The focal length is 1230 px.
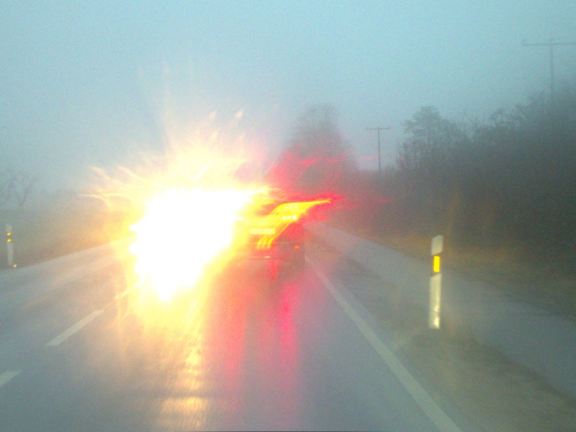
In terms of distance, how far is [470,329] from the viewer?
48.5 feet

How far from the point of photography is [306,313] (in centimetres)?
2439

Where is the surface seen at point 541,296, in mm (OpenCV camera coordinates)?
(4398, 1397, 21471)

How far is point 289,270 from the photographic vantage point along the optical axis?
2432 centimetres

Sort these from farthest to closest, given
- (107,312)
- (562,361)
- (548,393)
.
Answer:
(107,312) > (562,361) > (548,393)

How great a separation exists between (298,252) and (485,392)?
14.2m

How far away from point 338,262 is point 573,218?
17.0 ft

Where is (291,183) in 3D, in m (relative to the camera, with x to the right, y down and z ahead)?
(0.06, -0.64, 24.29)

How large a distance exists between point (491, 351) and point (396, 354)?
4.87 feet

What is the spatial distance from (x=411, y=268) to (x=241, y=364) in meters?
10.4

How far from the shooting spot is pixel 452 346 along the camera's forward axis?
46.0ft

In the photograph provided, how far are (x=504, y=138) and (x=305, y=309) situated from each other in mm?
11718

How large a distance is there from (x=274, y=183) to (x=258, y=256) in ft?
4.98

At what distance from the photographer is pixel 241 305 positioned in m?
24.3

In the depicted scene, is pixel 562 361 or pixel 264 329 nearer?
pixel 562 361

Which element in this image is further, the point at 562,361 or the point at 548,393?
the point at 562,361

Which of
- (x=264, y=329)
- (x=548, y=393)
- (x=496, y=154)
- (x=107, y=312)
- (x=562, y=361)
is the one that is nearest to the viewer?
(x=548, y=393)

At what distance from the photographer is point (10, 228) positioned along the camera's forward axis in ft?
104

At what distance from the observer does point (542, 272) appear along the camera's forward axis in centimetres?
2589

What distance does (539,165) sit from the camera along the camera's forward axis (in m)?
27.6

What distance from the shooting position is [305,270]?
2438cm

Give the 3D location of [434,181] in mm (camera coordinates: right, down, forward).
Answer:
(5451, -1284, 45974)
